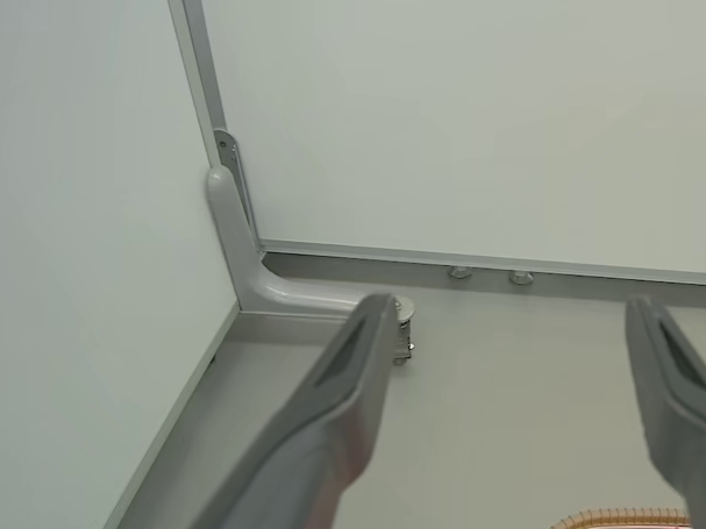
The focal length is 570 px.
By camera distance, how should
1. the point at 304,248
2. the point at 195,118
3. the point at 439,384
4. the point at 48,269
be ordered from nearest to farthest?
the point at 48,269 → the point at 195,118 → the point at 439,384 → the point at 304,248

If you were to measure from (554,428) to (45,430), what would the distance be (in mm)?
479

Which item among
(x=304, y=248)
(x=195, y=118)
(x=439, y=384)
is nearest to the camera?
(x=195, y=118)

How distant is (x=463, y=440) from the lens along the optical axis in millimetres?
626

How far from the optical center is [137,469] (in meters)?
0.546

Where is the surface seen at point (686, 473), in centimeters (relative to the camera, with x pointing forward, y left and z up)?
(7.1, -4.6, -3.0)

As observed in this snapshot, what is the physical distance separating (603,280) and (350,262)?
39.7 centimetres

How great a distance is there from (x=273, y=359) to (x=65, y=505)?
325mm

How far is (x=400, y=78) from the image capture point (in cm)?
64.7

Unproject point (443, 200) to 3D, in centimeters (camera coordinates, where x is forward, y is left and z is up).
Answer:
(72.6, -11.7, 8.3)

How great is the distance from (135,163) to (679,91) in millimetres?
546

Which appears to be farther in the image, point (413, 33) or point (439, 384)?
point (439, 384)

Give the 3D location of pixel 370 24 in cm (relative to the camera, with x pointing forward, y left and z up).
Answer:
(62.0, -2.1, 25.5)

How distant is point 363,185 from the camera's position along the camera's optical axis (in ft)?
2.424

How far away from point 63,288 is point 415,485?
0.367 m

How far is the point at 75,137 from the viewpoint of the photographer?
1.455 feet

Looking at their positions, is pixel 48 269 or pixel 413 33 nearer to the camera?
pixel 48 269

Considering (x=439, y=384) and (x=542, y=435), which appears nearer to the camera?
(x=542, y=435)

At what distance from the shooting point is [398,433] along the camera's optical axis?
2.104ft

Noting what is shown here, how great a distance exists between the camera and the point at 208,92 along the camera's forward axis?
700 millimetres

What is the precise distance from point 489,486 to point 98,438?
0.358 m

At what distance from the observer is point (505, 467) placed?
23.18 inches

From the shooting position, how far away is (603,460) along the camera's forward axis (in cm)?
57.6
